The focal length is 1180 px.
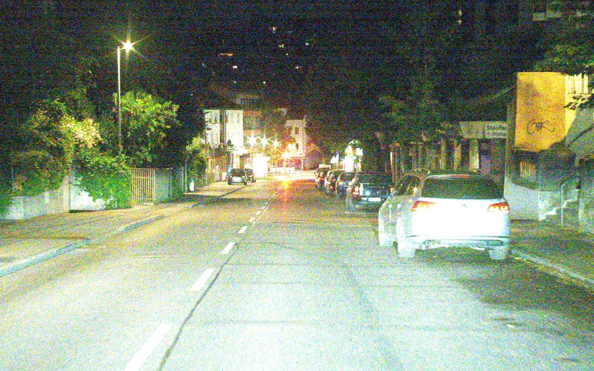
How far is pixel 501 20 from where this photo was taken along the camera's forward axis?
58.0 m

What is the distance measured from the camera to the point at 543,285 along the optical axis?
15510 millimetres

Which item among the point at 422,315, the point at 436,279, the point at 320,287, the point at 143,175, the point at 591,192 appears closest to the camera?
the point at 422,315

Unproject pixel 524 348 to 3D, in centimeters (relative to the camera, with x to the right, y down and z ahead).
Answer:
(192, 137, 1002)

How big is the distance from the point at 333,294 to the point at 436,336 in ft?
11.6

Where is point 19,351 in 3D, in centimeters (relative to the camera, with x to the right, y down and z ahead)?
(-230, 137, 985)

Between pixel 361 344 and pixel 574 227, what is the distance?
54.4 ft

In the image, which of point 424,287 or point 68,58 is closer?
point 424,287

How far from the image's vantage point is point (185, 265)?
1819 cm

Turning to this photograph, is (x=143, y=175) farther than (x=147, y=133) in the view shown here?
No

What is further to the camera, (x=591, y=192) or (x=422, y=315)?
(x=591, y=192)

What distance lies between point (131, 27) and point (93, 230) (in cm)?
2375

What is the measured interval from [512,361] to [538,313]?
324 centimetres

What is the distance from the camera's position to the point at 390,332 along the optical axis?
10.9m

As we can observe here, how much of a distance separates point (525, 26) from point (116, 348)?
43856 millimetres

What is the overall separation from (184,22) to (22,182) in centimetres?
1923

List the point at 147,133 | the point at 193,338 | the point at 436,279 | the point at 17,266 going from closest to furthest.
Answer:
the point at 193,338 < the point at 436,279 < the point at 17,266 < the point at 147,133

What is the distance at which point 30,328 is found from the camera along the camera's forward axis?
11254mm

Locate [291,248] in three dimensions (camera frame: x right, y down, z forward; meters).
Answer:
(-0.11, 1.13, 21.42)

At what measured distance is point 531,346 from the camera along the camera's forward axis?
33.3 ft

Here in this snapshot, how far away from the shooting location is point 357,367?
902 cm

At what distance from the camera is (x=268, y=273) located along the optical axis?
1665 cm

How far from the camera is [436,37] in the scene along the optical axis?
4213 cm
